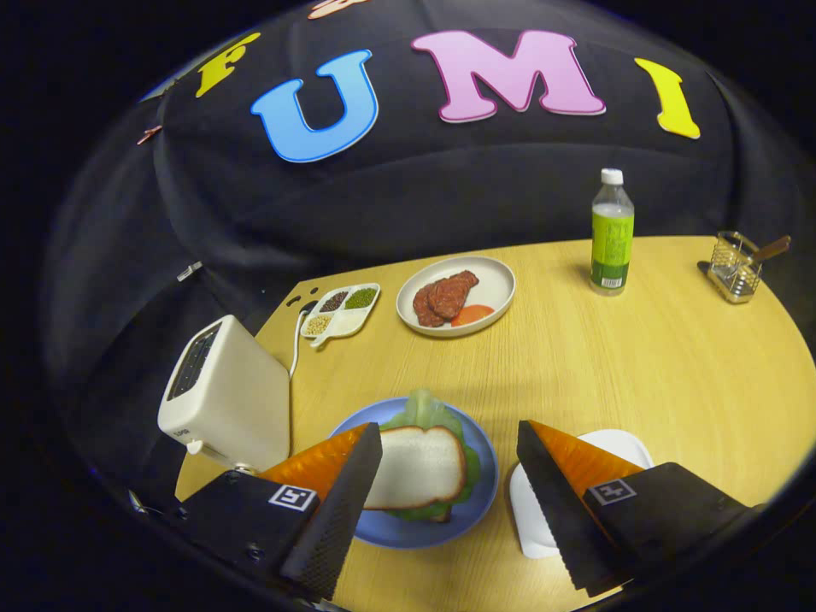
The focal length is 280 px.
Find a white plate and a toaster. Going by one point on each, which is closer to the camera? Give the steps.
White plate: pixel (495, 289), depth ≈ 47.3 cm
Toaster: pixel (225, 408), depth ≈ 21.5 cm
Depths: 21.5 < 47.3
Closer: toaster
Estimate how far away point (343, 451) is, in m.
0.108
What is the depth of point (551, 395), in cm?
29.5
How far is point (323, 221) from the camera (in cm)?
62.5
